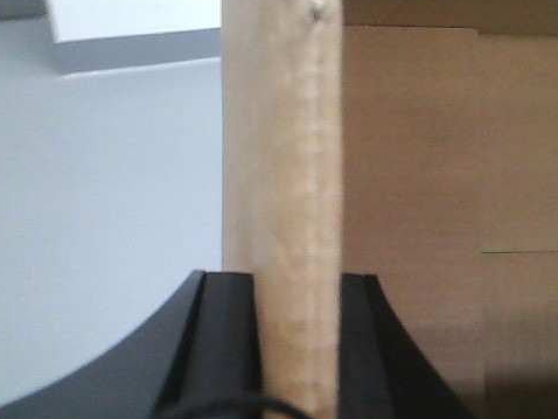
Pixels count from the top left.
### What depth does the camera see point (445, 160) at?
~13.3 in

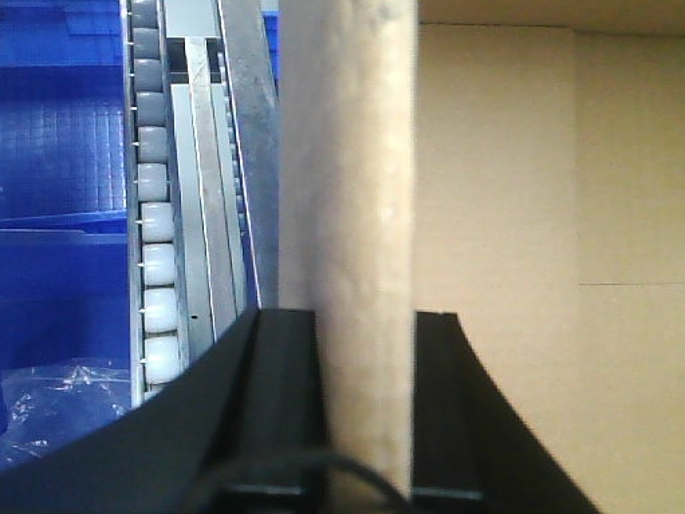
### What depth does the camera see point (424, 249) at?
~12.6 in

